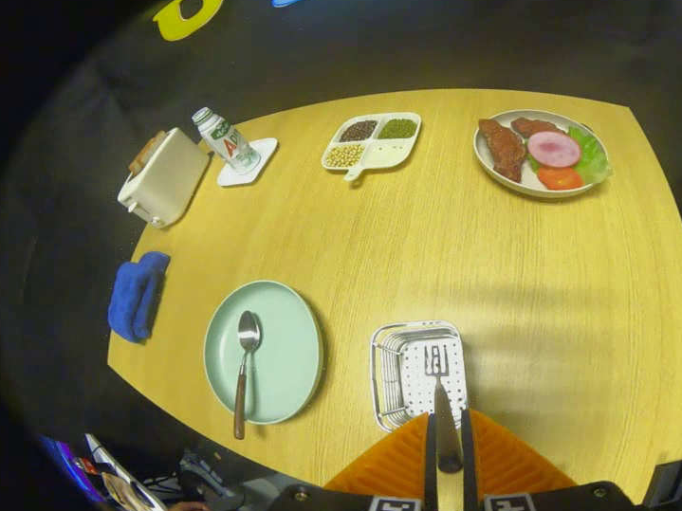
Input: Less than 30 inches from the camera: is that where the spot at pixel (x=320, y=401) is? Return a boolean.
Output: True
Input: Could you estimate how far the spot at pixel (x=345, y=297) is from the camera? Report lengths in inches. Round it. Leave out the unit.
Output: 15
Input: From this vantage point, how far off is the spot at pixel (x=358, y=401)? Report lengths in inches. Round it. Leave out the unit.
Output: 13
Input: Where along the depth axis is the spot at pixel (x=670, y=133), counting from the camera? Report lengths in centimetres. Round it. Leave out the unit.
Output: 34
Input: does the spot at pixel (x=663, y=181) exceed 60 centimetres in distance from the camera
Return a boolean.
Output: False
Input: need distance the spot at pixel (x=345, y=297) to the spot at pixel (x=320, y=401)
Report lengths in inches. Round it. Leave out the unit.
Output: 6
